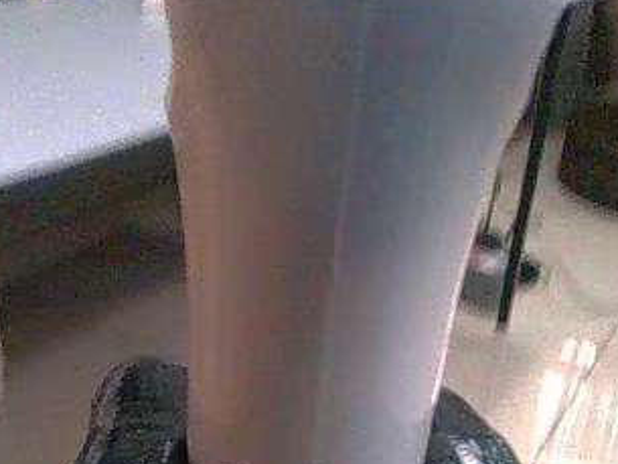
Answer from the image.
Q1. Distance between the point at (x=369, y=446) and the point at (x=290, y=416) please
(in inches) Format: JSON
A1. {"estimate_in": 0.3}

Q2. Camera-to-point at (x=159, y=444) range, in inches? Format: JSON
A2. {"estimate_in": 2.8}

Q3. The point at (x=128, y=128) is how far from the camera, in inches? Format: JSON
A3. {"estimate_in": 21.3}

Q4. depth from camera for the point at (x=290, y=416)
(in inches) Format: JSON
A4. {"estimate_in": 2.4}

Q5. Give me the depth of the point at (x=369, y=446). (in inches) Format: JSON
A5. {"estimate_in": 2.4}

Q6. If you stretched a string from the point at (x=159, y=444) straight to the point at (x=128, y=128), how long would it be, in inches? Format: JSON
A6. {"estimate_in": 19.3}

